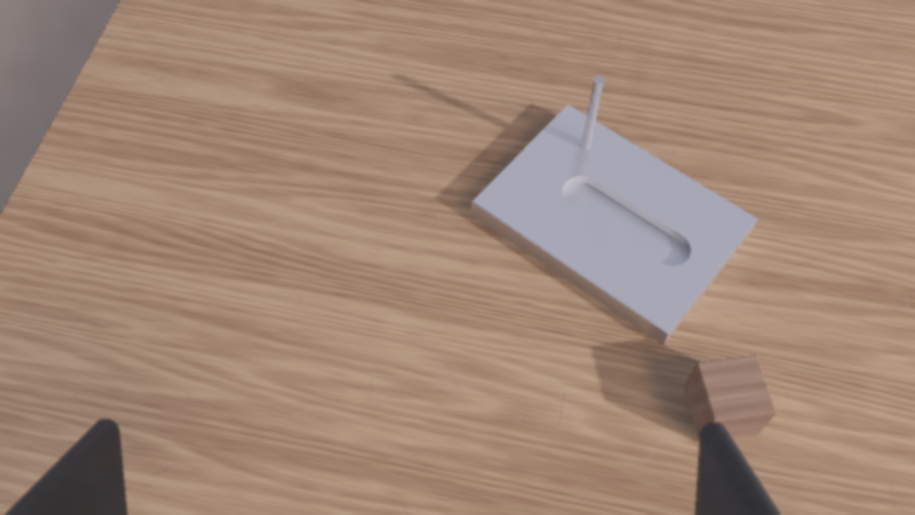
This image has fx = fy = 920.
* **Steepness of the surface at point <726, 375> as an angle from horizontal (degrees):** 0
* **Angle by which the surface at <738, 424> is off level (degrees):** 89
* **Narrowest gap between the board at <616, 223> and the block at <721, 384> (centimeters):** 1.8
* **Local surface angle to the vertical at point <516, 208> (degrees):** 90
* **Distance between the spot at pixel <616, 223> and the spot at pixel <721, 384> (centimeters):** 8.4
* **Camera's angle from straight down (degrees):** 31
